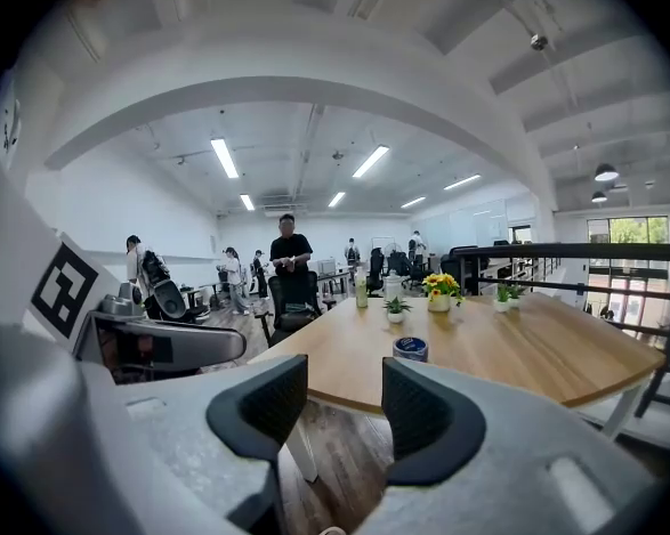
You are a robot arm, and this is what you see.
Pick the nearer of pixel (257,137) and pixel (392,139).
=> pixel (257,137)
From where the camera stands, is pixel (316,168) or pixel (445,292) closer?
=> pixel (445,292)
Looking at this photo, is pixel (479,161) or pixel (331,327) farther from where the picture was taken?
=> pixel (479,161)
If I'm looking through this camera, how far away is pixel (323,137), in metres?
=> around 3.09 m
